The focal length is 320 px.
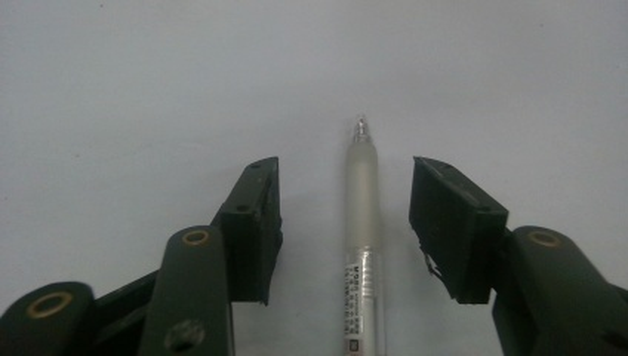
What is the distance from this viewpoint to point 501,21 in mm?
169

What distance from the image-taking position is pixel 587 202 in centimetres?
12.1

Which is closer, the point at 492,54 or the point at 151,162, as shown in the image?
the point at 151,162

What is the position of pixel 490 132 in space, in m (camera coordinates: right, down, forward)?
(0.075, -0.019, 0.135)

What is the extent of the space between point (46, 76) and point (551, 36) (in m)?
0.246

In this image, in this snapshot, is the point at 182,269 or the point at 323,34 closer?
the point at 182,269

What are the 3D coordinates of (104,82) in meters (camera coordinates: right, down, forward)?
(-0.095, -0.043, 0.144)

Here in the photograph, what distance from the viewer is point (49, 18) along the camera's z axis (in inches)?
6.46

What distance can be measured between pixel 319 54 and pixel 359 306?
11.5 centimetres

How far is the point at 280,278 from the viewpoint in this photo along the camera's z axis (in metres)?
0.106

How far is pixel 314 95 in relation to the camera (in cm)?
14.2

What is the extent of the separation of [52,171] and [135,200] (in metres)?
0.037

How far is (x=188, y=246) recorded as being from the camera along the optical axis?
0.208ft

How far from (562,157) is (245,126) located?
5.14 inches

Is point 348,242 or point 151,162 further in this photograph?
point 151,162

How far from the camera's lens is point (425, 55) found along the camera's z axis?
6.12 inches

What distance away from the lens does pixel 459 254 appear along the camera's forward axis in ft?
0.240

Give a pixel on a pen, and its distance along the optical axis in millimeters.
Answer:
[363,245], 101 millimeters
